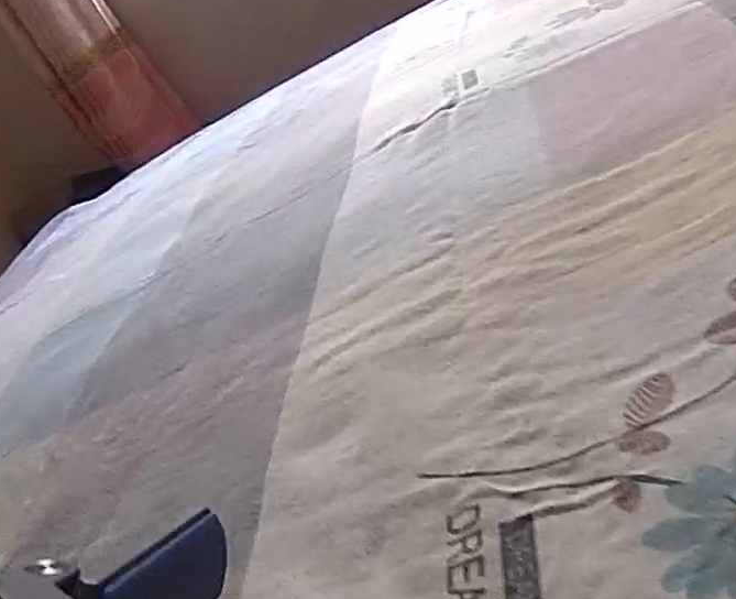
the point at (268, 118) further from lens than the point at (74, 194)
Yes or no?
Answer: no
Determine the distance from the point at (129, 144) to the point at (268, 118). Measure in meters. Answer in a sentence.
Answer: A string stretched from the point at (129, 144) to the point at (268, 118) would measure 1.306 m.
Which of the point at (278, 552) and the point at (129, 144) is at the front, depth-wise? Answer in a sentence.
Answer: Depth-wise, of the point at (278, 552) and the point at (129, 144), the nearer is the point at (278, 552).
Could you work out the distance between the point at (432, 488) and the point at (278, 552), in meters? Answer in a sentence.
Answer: The point at (432, 488) and the point at (278, 552) sit about 0.076 m from each other.
